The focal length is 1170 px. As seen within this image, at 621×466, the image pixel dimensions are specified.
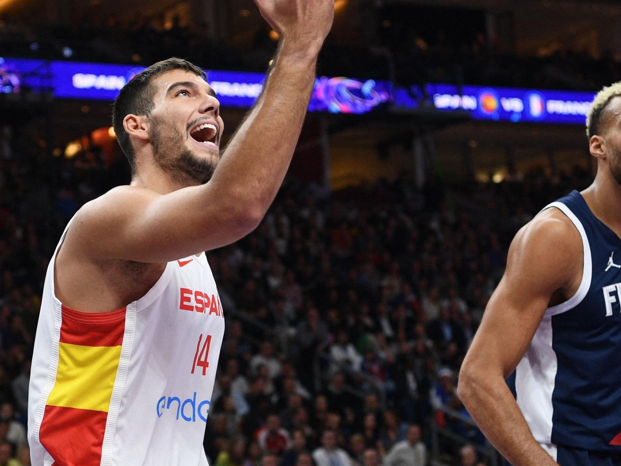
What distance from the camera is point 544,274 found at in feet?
13.8

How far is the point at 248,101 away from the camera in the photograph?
83.3 ft

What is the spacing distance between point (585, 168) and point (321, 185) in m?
7.91

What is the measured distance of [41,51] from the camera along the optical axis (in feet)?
73.6

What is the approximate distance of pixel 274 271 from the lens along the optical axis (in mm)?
19364

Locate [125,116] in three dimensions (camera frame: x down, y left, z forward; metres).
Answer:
(-0.35, 0.55, 3.48)

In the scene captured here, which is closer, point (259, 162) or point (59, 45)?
point (259, 162)

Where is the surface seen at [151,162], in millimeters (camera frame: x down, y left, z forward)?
(-205, 462, 3398)

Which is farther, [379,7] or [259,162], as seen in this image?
[379,7]

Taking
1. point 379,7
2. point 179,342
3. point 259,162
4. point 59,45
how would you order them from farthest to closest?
point 379,7 → point 59,45 → point 179,342 → point 259,162

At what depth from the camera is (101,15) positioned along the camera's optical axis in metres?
30.1

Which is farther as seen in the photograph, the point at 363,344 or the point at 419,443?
the point at 363,344

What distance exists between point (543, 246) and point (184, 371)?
157 centimetres

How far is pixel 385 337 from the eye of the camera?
18.4 metres

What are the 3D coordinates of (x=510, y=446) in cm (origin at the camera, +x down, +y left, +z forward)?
(72, -67, 396)

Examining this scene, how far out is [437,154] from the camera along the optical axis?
32.4 metres

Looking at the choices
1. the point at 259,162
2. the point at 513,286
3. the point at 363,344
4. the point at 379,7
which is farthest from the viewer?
the point at 379,7

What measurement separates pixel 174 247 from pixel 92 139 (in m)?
25.8

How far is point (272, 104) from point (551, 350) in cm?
203

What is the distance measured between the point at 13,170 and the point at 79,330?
19.7 m

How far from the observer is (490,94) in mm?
28493

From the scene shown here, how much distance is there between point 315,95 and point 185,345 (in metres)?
22.1

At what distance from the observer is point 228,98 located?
25.3 metres
